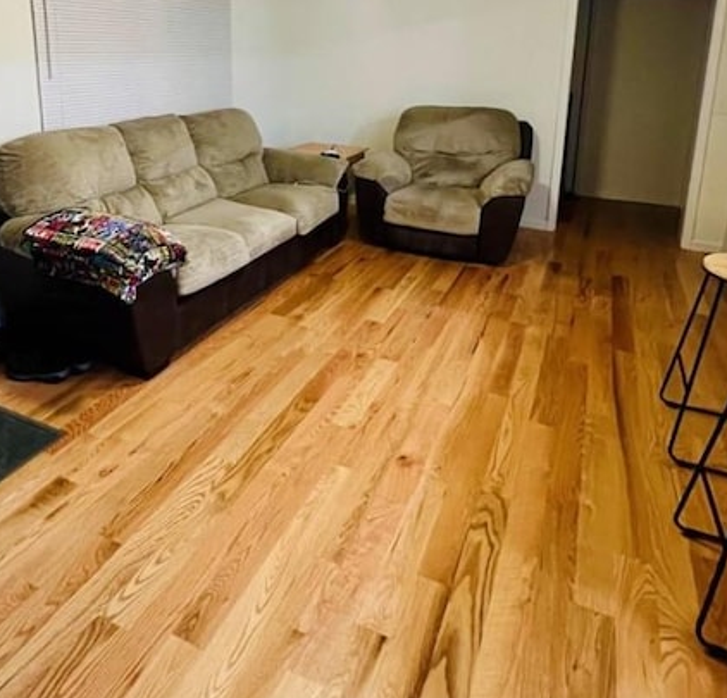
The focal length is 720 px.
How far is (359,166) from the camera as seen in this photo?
202 inches

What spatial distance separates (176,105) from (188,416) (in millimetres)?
2711

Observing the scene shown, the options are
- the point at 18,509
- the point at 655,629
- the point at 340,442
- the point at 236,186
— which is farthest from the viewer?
the point at 236,186

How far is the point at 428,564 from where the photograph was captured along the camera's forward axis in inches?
82.6

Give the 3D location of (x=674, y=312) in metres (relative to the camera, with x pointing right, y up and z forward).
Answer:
(1.74, 0.20, 4.17)

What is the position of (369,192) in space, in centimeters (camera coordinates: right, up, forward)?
(3, 109, 511)

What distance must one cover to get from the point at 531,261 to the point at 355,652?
12.4ft

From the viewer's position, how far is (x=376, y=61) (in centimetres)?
592

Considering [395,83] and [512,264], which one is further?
[395,83]

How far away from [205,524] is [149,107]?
3.18 metres

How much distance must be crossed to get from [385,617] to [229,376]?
1600 millimetres

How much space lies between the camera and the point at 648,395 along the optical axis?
10.4ft

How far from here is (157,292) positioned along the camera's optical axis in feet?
10.2

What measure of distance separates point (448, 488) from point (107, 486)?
1.16 m

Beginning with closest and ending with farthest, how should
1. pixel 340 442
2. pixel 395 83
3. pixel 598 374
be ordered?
pixel 340 442
pixel 598 374
pixel 395 83

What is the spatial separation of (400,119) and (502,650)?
461 cm

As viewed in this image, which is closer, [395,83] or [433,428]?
[433,428]

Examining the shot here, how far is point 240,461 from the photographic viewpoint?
2.57 metres

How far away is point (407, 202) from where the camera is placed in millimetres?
4982

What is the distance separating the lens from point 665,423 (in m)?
2.94

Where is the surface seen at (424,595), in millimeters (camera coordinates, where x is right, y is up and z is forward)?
(168, -685, 1977)

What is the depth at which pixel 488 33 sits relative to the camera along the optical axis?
5.54 m
